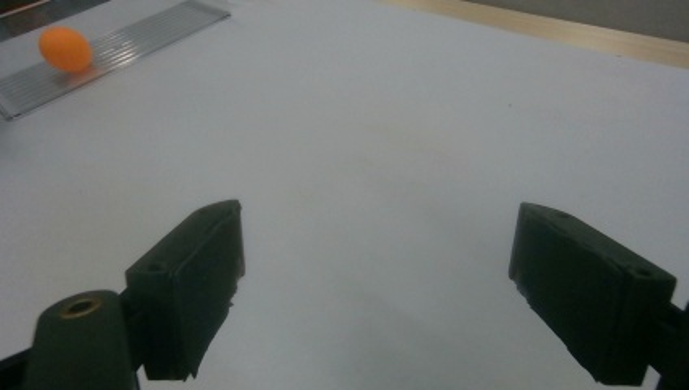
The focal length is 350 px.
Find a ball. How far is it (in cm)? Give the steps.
Position in the image: (65, 49)
Edges: (65, 28), (65, 70)
Size in pixels = 70 - 28 = 42 px
Physical size ~ 3.8 cm
Depth = focal length * physical size / size in pixels = 350 * 3.8 / 42 = 31.7 cm
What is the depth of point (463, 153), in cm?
23.8
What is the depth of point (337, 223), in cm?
20.9
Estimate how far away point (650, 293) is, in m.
0.063
